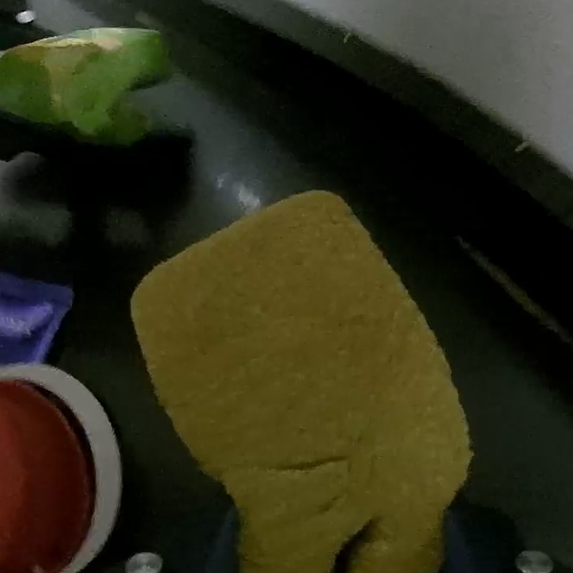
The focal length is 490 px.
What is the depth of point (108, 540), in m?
0.12
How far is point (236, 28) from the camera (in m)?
0.17
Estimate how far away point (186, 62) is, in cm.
19.5
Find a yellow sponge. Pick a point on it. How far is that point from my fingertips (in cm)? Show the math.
Where the fingertips would meet: pixel (344, 488), depth: about 12.9 cm
Yellow sponge: pixel (307, 405), depth: about 10.1 cm
Forward = object depth - fingertip depth = 10.1 - 12.9 = -2.8 cm
Right of the fingertips: about -0.8 cm
Down from the fingertips: about -2.6 cm
Total distance = sqrt(forward^2 + right^2 + down^2) = sqrt((-2.8)^2 + (-0.8)^2 + (-2.6)^2) = 3.9 cm
